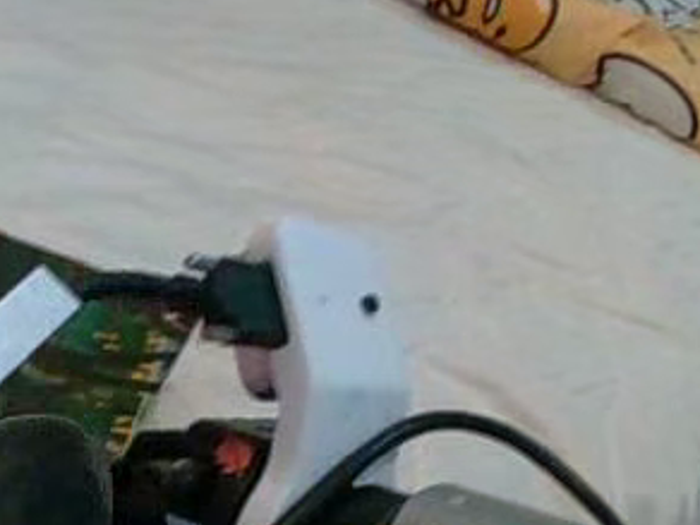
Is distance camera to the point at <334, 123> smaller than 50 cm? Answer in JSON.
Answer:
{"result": false}
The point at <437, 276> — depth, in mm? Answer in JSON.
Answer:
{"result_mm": 542}
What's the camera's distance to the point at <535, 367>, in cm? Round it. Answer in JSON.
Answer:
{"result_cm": 52}
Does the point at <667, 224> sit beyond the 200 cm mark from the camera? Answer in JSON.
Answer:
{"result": false}
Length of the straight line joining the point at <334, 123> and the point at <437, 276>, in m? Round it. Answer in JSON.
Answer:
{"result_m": 0.14}
